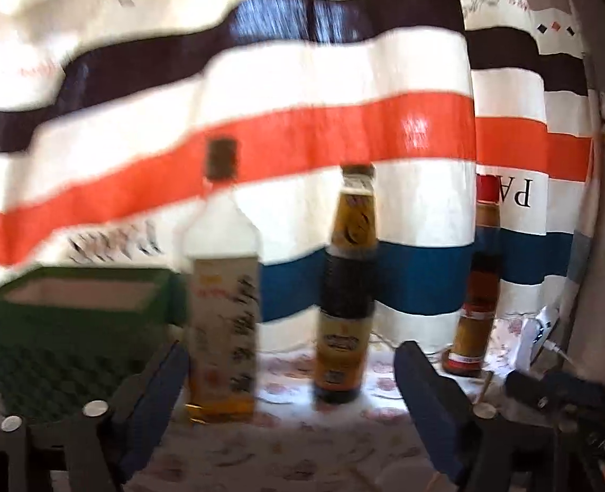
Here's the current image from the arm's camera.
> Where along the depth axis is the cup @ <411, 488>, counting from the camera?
roughly 0.248 m
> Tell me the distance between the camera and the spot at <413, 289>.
roughly 0.285 m
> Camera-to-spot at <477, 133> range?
roughly 0.360 m
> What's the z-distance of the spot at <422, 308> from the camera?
roughly 0.283 m
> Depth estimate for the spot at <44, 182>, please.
roughly 0.233 m
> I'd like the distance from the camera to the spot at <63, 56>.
roughly 0.251 m
